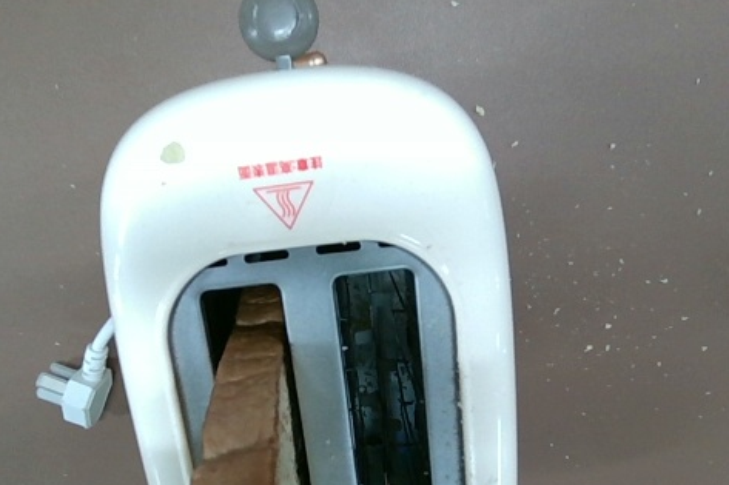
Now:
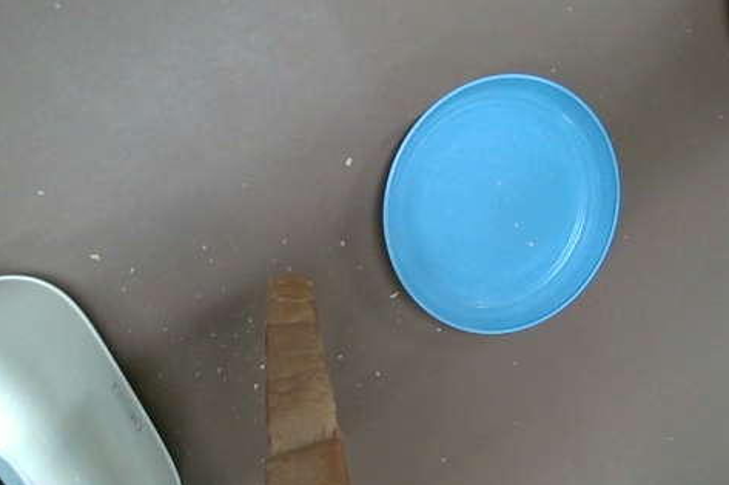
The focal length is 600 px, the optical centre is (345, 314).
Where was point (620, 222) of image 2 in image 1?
out of view
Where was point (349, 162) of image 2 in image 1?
out of view
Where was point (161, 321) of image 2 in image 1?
[517, 222]
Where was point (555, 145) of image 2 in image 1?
out of view
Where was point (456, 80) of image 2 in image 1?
out of view
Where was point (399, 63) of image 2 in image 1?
out of view
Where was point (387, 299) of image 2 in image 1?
out of view
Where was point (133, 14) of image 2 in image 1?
out of view
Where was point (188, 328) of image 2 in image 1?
[544, 244]
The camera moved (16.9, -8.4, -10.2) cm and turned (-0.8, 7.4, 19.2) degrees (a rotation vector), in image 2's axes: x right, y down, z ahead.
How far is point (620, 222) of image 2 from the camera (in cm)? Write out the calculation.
Match in image 1: out of view, so can't triangulate
Estimated depth ≈ 51.2 cm
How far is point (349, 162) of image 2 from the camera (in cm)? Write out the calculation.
Match in image 1: out of view, so can't triangulate
Estimated depth ≈ 44.7 cm
